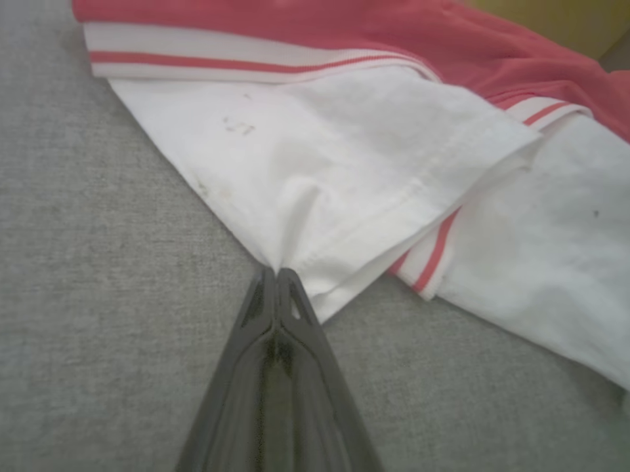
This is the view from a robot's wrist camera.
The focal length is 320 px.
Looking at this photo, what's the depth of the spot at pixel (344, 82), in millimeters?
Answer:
129mm.
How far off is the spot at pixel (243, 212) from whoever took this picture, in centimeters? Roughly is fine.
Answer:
Around 10cm.
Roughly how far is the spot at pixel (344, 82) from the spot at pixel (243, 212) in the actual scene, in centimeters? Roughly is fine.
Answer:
My estimate is 7cm.
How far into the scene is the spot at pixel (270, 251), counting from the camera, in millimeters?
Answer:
99mm, roughly.
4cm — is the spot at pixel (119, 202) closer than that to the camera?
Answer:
no
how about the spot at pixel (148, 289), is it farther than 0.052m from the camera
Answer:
yes
